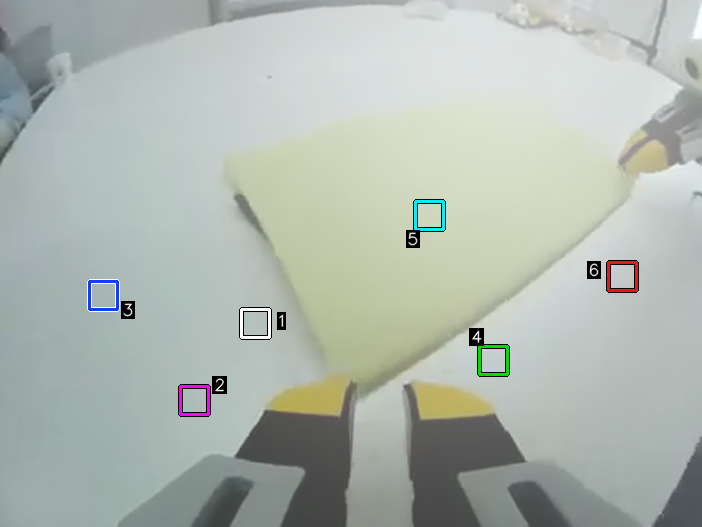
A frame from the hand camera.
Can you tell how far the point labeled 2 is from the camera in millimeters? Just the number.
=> 150
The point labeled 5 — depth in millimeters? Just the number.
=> 227
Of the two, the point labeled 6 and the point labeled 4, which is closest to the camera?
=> point labeled 4
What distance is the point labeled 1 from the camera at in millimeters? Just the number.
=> 180
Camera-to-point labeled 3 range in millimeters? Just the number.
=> 185
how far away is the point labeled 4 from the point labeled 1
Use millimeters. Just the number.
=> 129
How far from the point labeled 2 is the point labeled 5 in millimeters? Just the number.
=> 185
